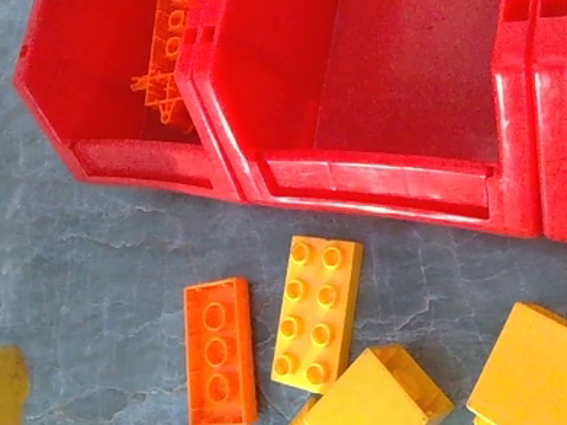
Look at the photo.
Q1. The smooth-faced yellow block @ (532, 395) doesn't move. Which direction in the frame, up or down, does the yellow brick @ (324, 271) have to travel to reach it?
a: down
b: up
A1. a

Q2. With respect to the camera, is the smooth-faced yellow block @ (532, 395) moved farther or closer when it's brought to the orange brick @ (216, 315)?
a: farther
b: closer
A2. a

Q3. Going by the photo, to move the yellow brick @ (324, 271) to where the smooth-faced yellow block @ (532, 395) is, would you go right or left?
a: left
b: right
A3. b

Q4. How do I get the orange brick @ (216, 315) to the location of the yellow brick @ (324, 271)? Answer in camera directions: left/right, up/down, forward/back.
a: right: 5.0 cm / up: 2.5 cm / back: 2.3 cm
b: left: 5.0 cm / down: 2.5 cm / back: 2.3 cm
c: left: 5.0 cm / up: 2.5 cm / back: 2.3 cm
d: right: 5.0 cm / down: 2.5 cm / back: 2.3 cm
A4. a

